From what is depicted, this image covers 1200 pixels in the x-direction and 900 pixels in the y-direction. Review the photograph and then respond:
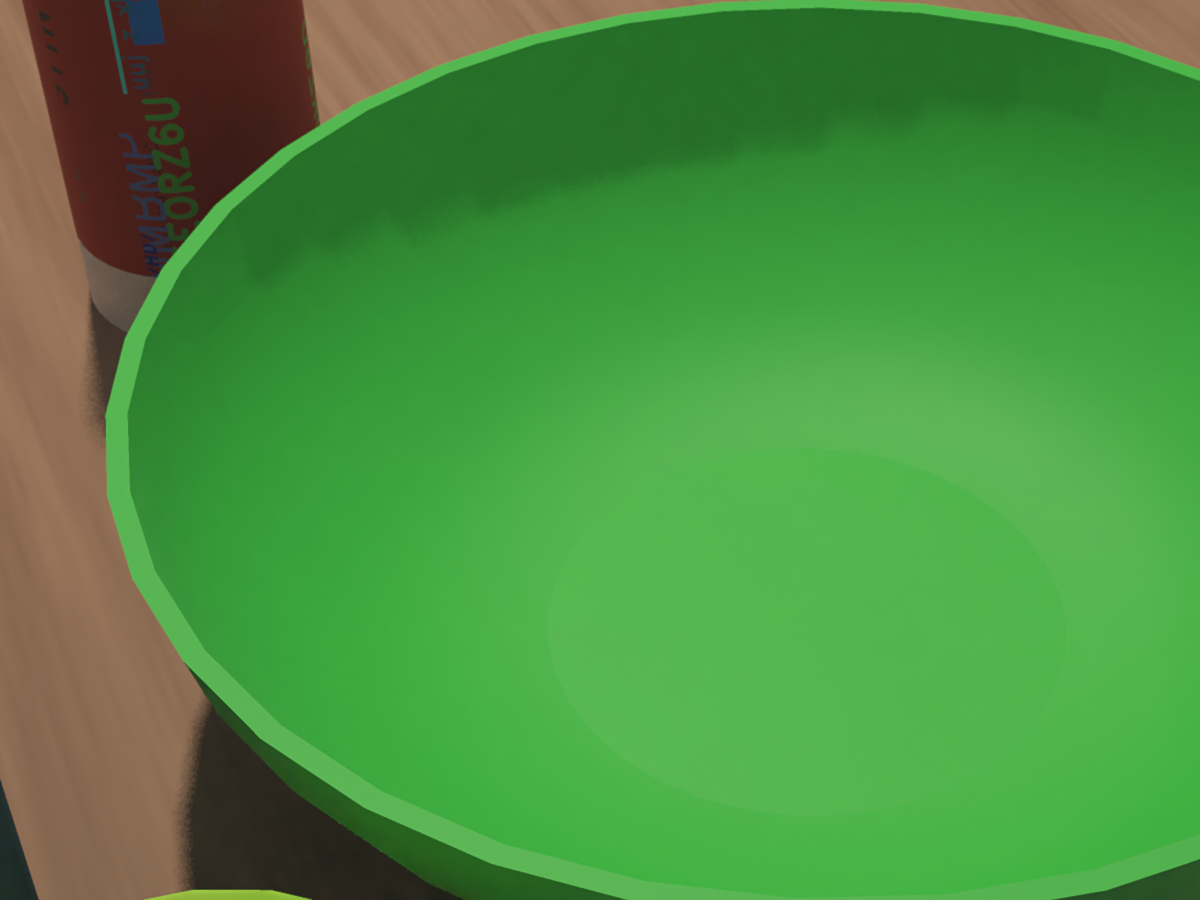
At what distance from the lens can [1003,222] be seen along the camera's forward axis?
39.2 centimetres

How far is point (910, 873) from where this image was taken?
12.32 inches

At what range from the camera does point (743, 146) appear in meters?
0.40

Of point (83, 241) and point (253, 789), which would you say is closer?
point (253, 789)

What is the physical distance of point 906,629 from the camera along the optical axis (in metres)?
0.35

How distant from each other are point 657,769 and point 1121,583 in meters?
0.08

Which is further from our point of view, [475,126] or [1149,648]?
[475,126]

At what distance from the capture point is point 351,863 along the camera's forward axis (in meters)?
0.33

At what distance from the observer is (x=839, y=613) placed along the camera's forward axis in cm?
35.4

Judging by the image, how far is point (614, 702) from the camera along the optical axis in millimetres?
342

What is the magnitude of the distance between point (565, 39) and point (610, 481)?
75 millimetres

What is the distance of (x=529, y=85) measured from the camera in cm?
38.8

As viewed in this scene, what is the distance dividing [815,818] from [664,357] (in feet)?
0.33

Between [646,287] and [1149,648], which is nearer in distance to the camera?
[1149,648]

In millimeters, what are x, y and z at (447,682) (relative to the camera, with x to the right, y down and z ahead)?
(-23, 35, 342)

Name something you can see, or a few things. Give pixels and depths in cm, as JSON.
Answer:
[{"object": "bowl", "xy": [705, 461], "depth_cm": 38.2}]

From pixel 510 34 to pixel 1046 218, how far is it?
153mm

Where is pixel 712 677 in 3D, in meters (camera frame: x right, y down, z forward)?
(0.017, 0.034, 0.345)
